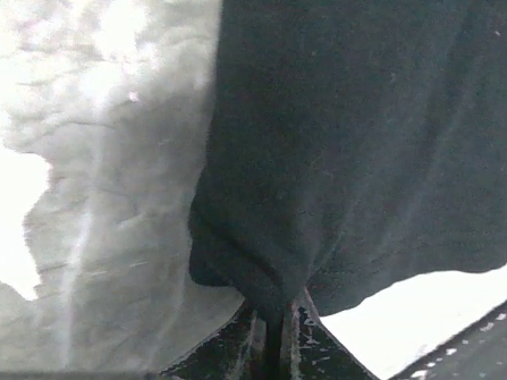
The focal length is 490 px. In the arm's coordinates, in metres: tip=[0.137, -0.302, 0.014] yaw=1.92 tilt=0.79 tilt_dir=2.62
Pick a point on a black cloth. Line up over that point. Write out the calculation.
Black cloth: at (414, 70)
Where the gripper would land: (272, 283)
Offset right in the image ≈ 0.049 m
Offset up in the image ≈ 0.062 m
Image right, in the arm's axes = (cos(yaw), sin(yaw)) = (cos(1.92), sin(1.92)) = (-0.342, 0.940)
Image up, in the arm's axes = (-sin(yaw), cos(yaw)) = (-0.940, -0.342)
Move = offset right × image right + offset up × image up = 0.049 × (-0.342, 0.940) + 0.062 × (-0.940, -0.342) = (-0.075, 0.025) m
Goal = tip + move = (0.137, -0.302) + (-0.075, 0.025) = (0.062, -0.277) m
Length of the move = √((-0.075)² + 0.025²) = 0.079 m
Already lined up (within 0.02 m)? 0.079 ≥ 0.02, so no
